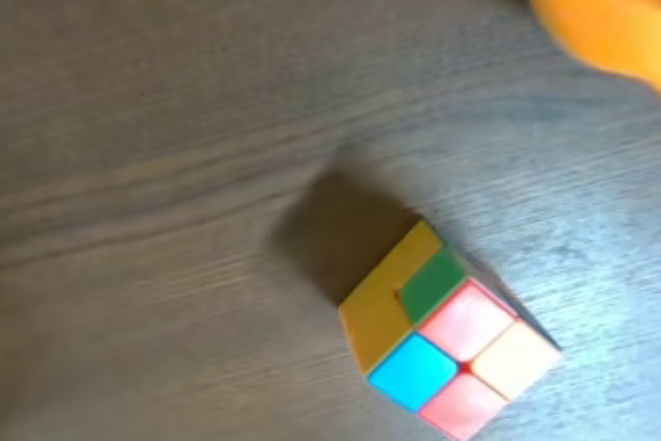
Operator: how wide the colour cube at pixel (x=456, y=351) is in centimeters? Round it. Say it as you would aloud.
Robot: seven centimetres
Operator: Depth estimate for the colour cube at pixel (x=456, y=351), please. (Unit: centimeters) Round it. Say it as you would aloud.
Robot: twenty-two centimetres
